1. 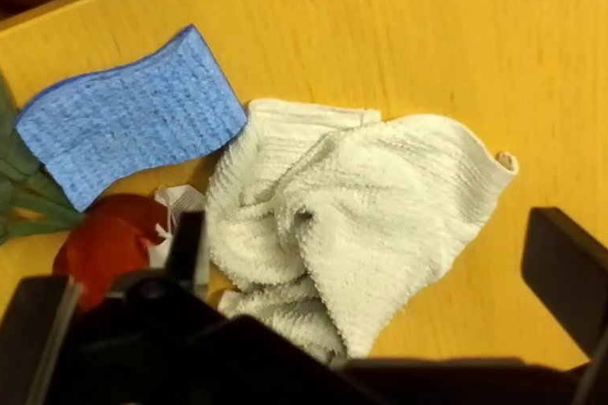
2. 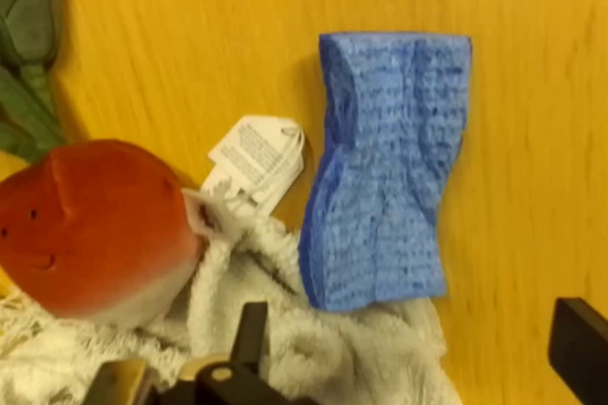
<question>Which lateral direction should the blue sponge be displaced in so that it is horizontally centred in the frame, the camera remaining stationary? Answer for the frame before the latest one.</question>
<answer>right</answer>
